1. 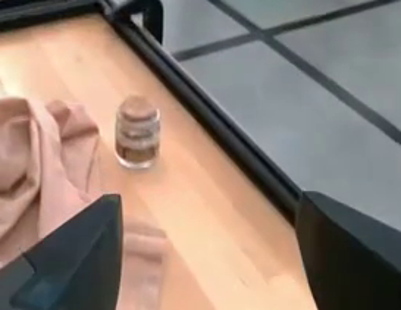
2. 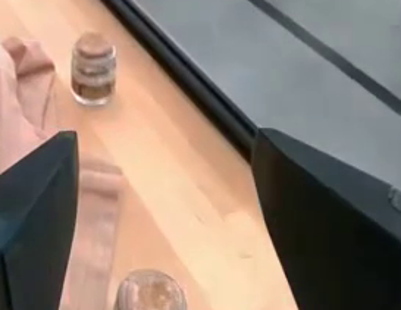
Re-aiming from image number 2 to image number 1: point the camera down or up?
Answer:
up
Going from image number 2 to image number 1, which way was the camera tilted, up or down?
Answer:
up
